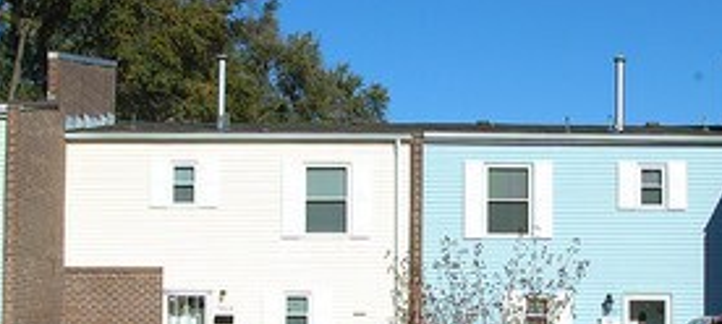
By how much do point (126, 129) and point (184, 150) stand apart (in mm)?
1476

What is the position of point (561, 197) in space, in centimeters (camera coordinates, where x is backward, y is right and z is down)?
(-2947, 397, 70)

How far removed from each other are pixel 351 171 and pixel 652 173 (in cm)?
600

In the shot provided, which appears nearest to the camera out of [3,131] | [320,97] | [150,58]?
[3,131]

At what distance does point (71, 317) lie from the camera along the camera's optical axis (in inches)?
1161

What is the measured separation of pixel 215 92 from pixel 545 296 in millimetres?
19319

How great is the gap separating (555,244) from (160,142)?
8106mm

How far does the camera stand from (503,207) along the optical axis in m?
29.5

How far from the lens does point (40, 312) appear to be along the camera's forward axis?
28454 mm

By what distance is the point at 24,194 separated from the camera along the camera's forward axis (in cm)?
2803

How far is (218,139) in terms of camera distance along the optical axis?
29.8 metres

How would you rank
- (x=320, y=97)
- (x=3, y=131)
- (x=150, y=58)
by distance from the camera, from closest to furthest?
1. (x=3, y=131)
2. (x=150, y=58)
3. (x=320, y=97)

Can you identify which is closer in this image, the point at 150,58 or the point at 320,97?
the point at 150,58

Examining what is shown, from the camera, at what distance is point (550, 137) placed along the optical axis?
29.4 m

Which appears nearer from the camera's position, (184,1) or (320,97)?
(184,1)

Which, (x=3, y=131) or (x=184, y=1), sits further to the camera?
(x=184, y=1)

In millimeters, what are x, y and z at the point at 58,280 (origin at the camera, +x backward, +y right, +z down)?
(-29400, -5933, 2344)

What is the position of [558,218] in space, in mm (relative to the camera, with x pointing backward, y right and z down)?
(-29405, 3915, 1113)

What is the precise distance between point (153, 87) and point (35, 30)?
517cm

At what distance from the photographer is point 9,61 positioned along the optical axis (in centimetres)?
4777

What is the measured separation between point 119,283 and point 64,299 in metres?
1.23

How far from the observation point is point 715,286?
29327mm

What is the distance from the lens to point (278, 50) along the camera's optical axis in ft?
197
